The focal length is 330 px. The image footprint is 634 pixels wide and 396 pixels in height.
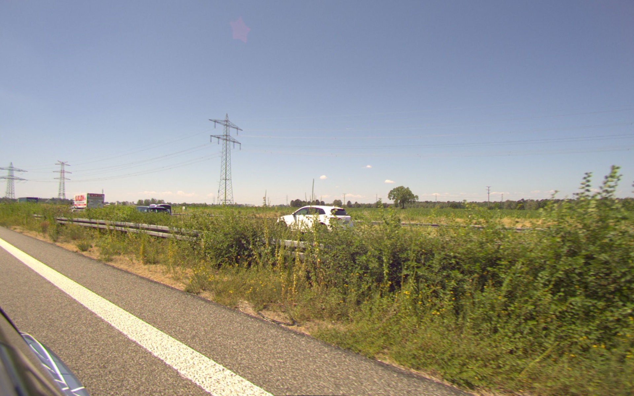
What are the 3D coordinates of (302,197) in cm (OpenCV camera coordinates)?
(-15, 0, 531)

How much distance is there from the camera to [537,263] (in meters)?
3.48

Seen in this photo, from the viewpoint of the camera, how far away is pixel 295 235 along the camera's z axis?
6.60 m

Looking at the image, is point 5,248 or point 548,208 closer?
point 548,208

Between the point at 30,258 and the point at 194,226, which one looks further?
the point at 30,258

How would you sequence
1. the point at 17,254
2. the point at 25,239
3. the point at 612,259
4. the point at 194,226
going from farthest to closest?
the point at 25,239, the point at 17,254, the point at 194,226, the point at 612,259

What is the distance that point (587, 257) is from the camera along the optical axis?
3.10 m

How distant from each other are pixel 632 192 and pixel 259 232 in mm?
5444

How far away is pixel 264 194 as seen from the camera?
6.21m

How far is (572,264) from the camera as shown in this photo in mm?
3130

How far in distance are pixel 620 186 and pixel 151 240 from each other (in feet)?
33.5

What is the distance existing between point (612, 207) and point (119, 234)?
12793mm

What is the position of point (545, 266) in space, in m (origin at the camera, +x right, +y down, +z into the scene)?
(2.33, 0.67, 3.28)

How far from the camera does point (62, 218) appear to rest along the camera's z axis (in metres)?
17.4

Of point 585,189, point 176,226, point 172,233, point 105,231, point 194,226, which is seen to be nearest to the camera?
point 585,189

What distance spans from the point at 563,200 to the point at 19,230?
25.0m

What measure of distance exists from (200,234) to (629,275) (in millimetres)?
7425

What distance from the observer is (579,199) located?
347 centimetres

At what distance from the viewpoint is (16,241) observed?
44.7ft

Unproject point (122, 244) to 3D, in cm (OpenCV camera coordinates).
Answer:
(-607, 148, 1053)

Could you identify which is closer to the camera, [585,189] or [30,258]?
[585,189]

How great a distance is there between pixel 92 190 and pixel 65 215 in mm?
42960

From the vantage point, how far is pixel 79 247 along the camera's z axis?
10.5m
